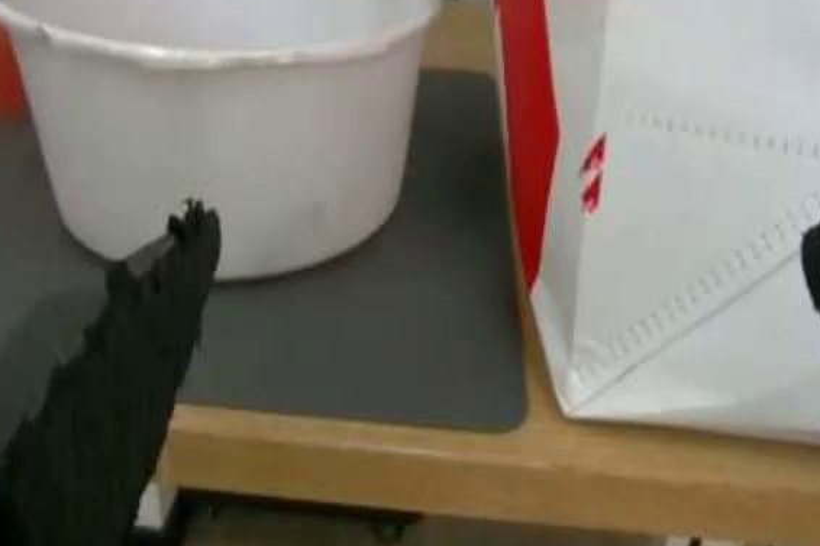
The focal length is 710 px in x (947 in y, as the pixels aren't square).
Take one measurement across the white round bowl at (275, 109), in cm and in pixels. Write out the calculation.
Actual span ≈ 17.9 cm
Edge pixels: (28, 101), (412, 114)
Span in the image = √((412 − 28)² + (114 − 101)²) = 384 px
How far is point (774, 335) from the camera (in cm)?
26.7
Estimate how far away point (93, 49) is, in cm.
28.0
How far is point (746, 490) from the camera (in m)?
0.28
